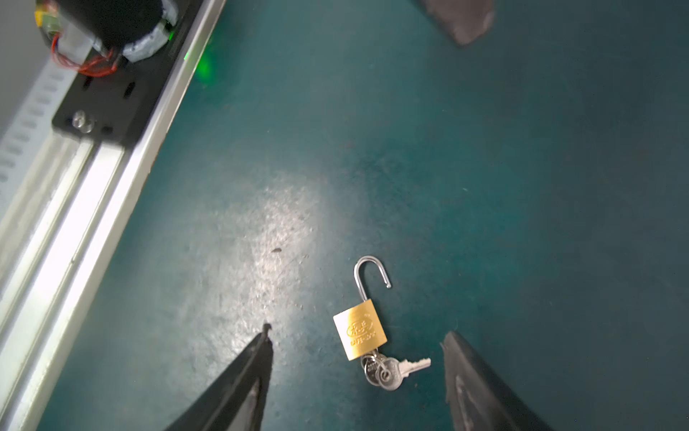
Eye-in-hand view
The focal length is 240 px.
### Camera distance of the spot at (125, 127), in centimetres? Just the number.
18.7

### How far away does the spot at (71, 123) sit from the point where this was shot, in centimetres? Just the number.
18.5

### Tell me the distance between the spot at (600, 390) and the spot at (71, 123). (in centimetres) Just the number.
39.1

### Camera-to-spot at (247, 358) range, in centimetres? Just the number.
7.6

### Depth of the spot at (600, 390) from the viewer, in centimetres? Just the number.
13.6

